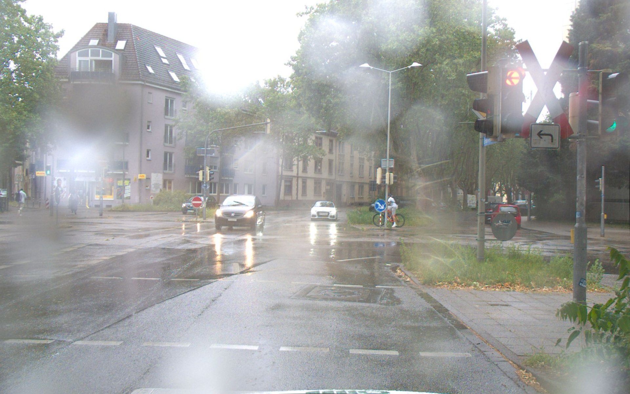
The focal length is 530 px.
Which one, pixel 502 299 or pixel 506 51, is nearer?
pixel 506 51

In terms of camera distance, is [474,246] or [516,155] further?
[474,246]

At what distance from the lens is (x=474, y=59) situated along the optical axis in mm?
7152

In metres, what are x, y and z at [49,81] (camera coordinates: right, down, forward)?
(-18.79, -7.44, 36.73)

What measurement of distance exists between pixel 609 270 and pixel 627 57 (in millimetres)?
4431

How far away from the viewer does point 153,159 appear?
54154mm

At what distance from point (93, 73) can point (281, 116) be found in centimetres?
2129

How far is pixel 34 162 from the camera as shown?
2705 inches

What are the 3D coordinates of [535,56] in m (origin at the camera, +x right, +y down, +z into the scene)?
(2.84, -1.73, 7.00)

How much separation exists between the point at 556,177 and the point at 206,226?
25.7m

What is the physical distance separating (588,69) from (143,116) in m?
51.0

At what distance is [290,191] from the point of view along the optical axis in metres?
76.1

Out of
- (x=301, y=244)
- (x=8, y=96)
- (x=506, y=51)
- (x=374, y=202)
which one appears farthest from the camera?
(x=8, y=96)

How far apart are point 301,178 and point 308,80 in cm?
4475

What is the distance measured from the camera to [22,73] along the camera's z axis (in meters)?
36.1

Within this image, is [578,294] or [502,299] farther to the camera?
[578,294]

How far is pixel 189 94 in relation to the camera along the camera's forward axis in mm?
53702

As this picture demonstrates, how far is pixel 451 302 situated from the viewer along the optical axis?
777cm

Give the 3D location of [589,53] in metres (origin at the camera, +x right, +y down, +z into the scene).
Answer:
(3.53, -1.76, 6.95)

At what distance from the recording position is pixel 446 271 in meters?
9.98

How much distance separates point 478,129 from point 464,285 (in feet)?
9.89

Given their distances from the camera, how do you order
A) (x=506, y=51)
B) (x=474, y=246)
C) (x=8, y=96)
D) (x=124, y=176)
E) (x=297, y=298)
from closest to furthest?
(x=506, y=51) < (x=297, y=298) < (x=474, y=246) < (x=8, y=96) < (x=124, y=176)

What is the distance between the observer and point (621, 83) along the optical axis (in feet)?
22.3
